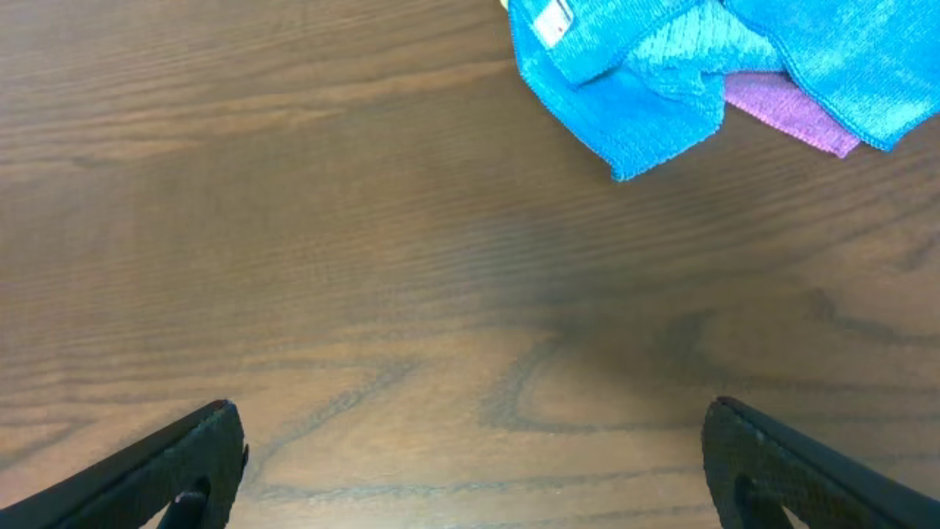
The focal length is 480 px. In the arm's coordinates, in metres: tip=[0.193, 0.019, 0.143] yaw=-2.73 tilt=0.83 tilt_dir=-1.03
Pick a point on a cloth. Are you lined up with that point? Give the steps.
Cloth: pixel (765, 94)
Where the gripper would land if lowered vertically: (511, 450)
Gap right in the image ~ 0.157 m
Gap up in the image ~ 0.194 m
Image right, in the arm's axes = (cos(yaw), sin(yaw)) = (cos(-2.73), sin(-2.73)) = (-0.916, -0.400)
Image up, in the arm's axes = (-sin(yaw), cos(yaw)) = (0.400, -0.916)
Move = gap right * image right + gap up * image up = 0.157 * (-0.916, -0.400) + 0.194 * (0.400, -0.916) = (-0.066, -0.241) m
New position = tip + move = (0.193, 0.019) + (-0.066, -0.241) = (0.127, -0.222) m
Length of the move = sqrt((-0.066)**2 + (-0.241)**2) = 0.250 m
Lined up (within 0.02 m)? 0.250 >= 0.02, so no
